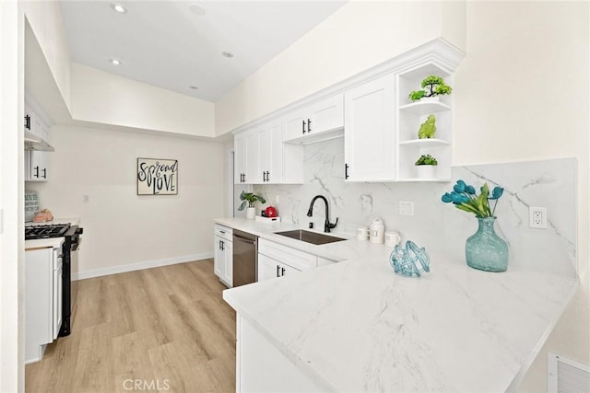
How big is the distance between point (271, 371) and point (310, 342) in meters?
0.28

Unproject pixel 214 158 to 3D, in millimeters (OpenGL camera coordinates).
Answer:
(-1575, 738, -5238)

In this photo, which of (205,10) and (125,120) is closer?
(205,10)

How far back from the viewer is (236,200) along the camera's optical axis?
504 cm

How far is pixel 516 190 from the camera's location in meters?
1.59

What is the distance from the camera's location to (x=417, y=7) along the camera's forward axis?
170 centimetres

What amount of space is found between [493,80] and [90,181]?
4.99 meters

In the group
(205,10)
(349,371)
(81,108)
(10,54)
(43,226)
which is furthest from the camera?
(81,108)

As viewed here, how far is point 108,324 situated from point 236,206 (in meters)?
2.71

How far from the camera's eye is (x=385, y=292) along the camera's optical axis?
45.9 inches

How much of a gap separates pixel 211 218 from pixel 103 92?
2632 mm

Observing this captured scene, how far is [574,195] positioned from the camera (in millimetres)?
1389

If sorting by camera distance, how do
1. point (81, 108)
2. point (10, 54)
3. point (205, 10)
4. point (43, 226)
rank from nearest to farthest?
1. point (10, 54)
2. point (205, 10)
3. point (43, 226)
4. point (81, 108)

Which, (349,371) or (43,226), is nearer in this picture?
(349,371)

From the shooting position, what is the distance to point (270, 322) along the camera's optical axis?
0.90m

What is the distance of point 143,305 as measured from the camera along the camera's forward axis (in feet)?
10.3

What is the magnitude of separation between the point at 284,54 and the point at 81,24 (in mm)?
2088

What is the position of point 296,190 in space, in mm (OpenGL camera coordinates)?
(17, 70, -3375)

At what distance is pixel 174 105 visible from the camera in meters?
4.36

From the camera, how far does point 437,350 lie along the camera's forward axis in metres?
0.75

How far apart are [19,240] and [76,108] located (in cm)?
298

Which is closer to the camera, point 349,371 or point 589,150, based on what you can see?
point 349,371

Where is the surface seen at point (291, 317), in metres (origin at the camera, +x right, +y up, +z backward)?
(-0.01, -0.42, -0.93)
